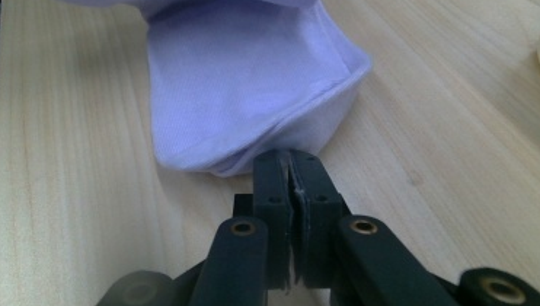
Q1. the depth at the spot at pixel (x=431, y=226)? No need to be exact.
A1. About 11 centimeters

Q2. For the log: distance between the spot at pixel (x=431, y=226) and the spot at pixel (x=99, y=114)? No need to be exact.
A2. About 14 centimeters

Q3. farther from camera: the spot at pixel (x=460, y=12) or the spot at pixel (x=125, y=130)?
A3. The spot at pixel (x=460, y=12)

Q4. Estimate the camera's range to the spot at pixel (x=194, y=59). No need to be exact.
A4. About 13 centimeters

